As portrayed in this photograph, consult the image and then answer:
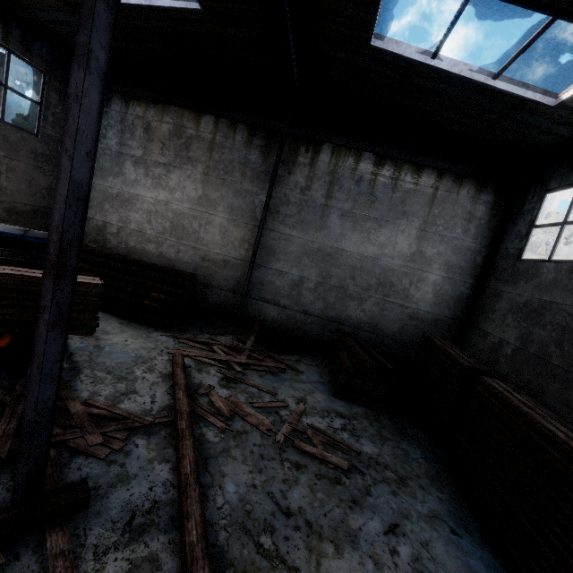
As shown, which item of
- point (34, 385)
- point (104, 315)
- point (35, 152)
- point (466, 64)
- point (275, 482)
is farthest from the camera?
point (35, 152)

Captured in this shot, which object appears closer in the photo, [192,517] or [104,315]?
[192,517]

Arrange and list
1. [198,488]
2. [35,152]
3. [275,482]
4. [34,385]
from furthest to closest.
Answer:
[35,152] > [275,482] > [198,488] > [34,385]

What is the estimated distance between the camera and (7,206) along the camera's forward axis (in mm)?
9469

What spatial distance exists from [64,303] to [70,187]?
1.11m

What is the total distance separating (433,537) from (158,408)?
16.0 feet

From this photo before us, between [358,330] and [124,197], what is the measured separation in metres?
10.3

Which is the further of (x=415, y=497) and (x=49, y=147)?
(x=49, y=147)

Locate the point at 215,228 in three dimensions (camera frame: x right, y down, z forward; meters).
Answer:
(-2.67, -2.17, 10.77)

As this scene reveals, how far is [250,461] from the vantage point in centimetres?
466

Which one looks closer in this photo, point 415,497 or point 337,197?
point 415,497

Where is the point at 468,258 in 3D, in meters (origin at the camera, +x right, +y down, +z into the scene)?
(6.27, -0.97, 9.87)

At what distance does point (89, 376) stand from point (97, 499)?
2.88 metres

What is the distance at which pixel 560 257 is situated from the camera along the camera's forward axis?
2533cm

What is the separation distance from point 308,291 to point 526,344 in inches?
252

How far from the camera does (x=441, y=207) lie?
9.77 meters

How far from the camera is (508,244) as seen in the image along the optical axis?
9.16 m

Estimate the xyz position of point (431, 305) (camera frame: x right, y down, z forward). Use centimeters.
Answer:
(518, 68, 1020)

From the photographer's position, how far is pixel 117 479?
3.78 meters

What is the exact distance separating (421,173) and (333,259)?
410cm

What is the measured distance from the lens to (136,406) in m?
5.23

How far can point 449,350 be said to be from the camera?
7.22 meters

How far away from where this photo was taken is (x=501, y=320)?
8.48 m
